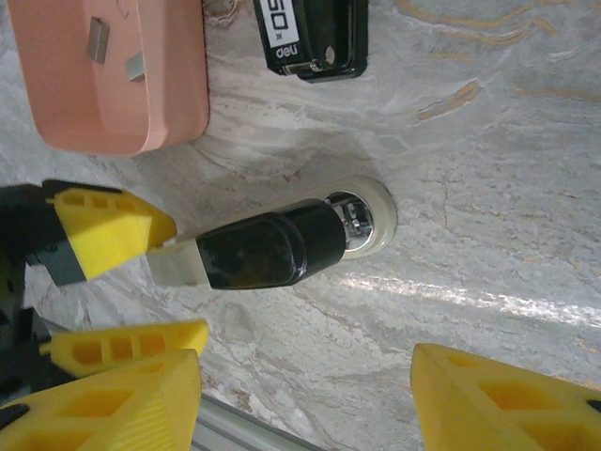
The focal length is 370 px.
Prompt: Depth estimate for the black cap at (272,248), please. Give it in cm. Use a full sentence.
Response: The distance between the lens and the black cap at (272,248) is 13 centimetres.

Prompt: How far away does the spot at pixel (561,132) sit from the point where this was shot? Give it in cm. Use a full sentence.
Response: The scene depth at the spot at pixel (561,132) is 12 centimetres.

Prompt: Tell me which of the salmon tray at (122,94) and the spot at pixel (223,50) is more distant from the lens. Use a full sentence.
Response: In this photo, of the salmon tray at (122,94) and the spot at pixel (223,50), the more distant one is the salmon tray at (122,94).

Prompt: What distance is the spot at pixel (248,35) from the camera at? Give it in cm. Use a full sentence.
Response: Seen from the camera, the spot at pixel (248,35) lies at a depth of 18 centimetres.

